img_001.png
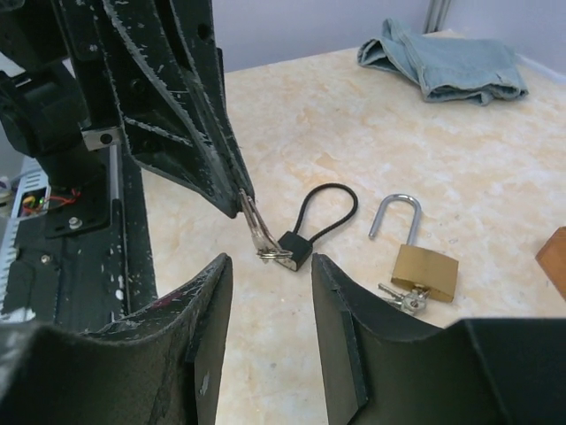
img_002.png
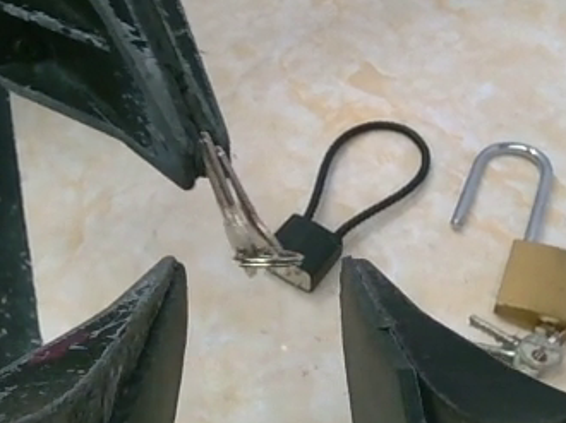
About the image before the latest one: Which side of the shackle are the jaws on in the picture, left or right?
Left.
